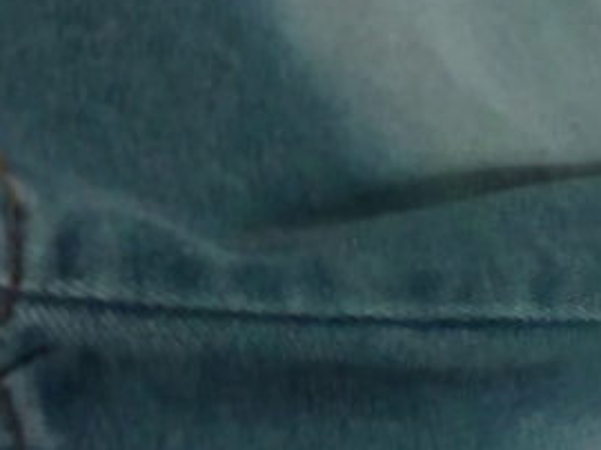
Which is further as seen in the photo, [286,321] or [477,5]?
[477,5]

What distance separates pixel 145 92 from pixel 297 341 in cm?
5.5

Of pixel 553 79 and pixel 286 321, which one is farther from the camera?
pixel 553 79

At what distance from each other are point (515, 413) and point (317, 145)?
66 millimetres

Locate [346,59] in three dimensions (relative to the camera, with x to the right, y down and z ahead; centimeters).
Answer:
(0.9, -3.3, 26.5)

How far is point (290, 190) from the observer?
24.6cm

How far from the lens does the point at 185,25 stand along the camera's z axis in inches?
9.48

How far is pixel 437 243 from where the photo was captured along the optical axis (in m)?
0.23

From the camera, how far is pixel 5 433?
191mm

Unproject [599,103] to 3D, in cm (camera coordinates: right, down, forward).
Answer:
(7.1, -2.9, 31.8)

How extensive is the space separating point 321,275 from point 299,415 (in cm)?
3.0

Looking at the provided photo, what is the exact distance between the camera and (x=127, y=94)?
0.749ft

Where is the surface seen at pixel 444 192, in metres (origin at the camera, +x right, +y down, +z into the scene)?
(0.029, -0.006, 0.270)

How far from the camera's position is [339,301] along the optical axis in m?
0.21

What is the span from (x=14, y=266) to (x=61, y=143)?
0.127 feet

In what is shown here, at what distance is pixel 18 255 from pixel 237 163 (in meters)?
0.06

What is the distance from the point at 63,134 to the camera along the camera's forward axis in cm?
21.8

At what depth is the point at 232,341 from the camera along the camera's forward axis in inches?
7.73

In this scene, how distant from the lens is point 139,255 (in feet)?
0.63

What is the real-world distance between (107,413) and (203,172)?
0.05 meters
